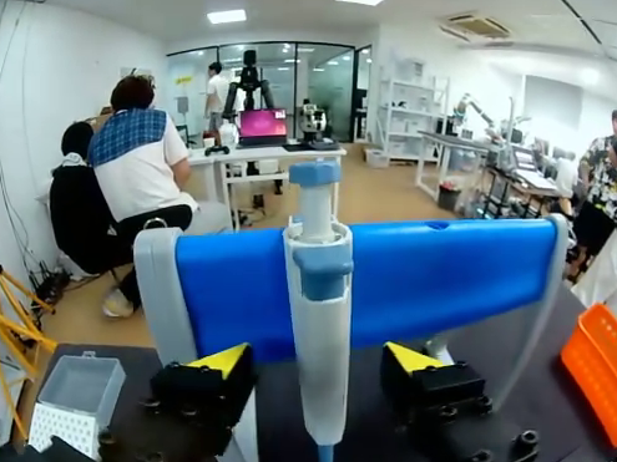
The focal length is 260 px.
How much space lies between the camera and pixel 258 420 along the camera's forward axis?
258 mm

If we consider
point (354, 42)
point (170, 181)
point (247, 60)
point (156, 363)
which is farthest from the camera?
point (354, 42)

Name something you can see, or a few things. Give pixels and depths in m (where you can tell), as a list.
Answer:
- blue stand [451,279]: 0.133 m
- white tip box [65,405]

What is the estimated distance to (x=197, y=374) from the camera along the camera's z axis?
0.074 meters

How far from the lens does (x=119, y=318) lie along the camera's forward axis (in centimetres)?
125.0

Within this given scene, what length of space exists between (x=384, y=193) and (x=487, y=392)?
2.873m

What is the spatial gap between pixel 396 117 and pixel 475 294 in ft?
14.932

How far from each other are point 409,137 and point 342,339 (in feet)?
15.096

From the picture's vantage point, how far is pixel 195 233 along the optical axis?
40.45 inches

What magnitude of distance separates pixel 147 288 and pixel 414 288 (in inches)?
5.19

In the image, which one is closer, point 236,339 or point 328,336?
point 328,336

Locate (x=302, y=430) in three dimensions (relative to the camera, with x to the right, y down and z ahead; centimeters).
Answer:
(-0.9, 23.6, 24.9)

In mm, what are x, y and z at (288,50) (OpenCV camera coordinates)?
(-415, -3620, 4382)

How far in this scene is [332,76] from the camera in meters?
4.807

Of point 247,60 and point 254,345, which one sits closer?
point 254,345

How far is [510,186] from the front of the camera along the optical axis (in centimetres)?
139.0

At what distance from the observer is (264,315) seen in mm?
122

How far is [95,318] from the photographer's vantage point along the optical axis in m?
1.213
